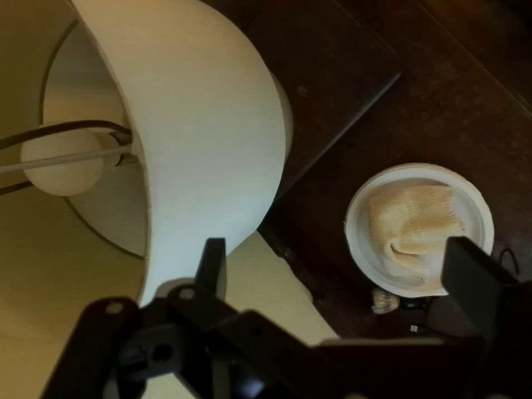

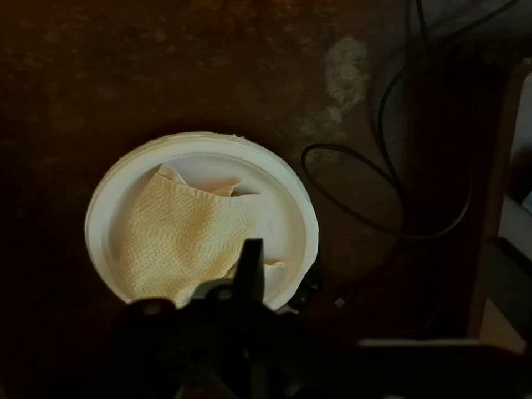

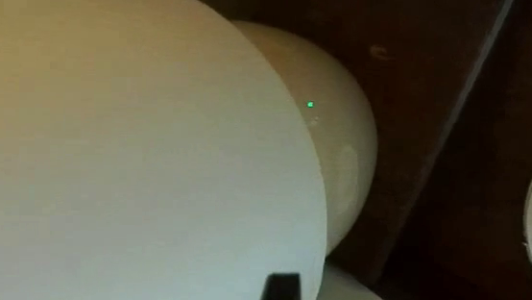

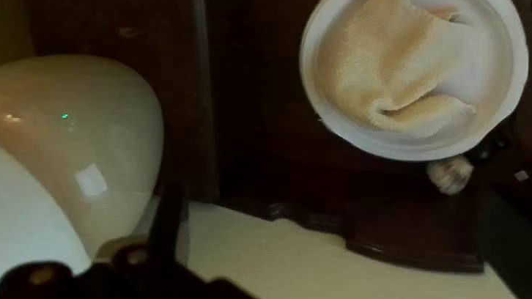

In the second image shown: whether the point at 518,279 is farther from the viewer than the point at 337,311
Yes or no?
no

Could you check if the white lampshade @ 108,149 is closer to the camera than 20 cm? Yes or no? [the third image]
no

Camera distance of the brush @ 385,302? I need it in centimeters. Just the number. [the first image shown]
80.2

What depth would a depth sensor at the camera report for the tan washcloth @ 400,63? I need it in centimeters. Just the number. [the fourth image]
62.7

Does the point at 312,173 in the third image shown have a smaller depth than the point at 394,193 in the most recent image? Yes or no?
yes

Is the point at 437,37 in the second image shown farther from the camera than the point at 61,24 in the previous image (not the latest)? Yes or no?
yes

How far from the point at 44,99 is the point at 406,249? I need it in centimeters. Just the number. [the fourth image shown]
43.8

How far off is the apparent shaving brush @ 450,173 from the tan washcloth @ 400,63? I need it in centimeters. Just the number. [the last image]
17.0

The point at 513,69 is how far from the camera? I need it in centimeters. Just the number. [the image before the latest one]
74.6

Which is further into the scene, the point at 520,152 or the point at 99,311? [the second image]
point at 99,311

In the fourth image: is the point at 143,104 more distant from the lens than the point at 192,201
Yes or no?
no

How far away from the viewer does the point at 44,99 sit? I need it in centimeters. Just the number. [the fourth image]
48.6

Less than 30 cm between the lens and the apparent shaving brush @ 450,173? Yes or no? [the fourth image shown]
no

